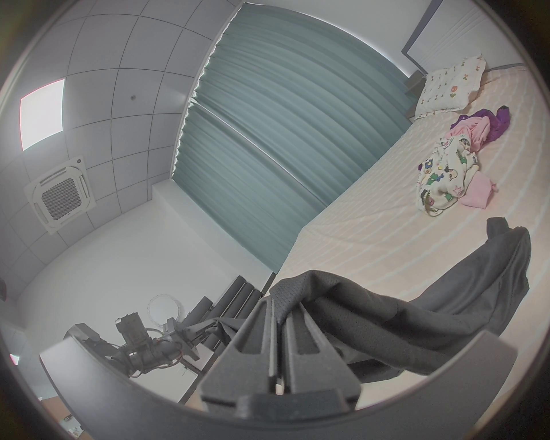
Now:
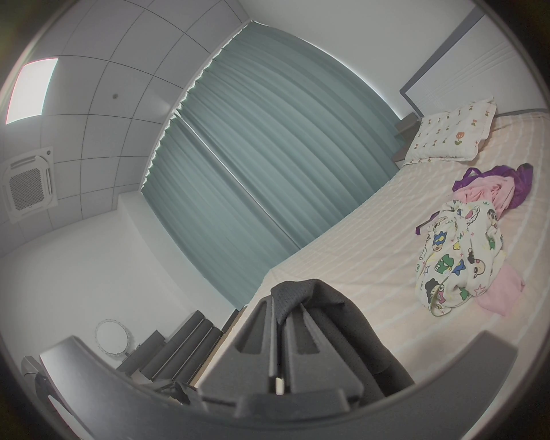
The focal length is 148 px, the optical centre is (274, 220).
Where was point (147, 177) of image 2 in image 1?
[176, 165]
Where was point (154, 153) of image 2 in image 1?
[179, 142]
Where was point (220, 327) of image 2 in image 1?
[260, 289]
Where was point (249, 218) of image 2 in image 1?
[278, 184]
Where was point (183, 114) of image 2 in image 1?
[200, 100]
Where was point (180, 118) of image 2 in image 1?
[198, 104]
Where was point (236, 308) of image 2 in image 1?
[273, 272]
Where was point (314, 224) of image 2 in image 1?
[337, 182]
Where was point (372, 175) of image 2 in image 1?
[387, 131]
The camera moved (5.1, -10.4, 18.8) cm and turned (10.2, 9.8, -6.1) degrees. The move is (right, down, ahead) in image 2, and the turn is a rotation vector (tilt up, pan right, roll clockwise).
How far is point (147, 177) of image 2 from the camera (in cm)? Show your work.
Match in image 1: (176, 165)
Lens distortion: too large to triangulate
Depth: about 209.8 cm
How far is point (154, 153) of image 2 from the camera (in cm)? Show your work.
Match in image 1: (179, 142)
Lens distortion: too large to triangulate
Depth: about 190.9 cm
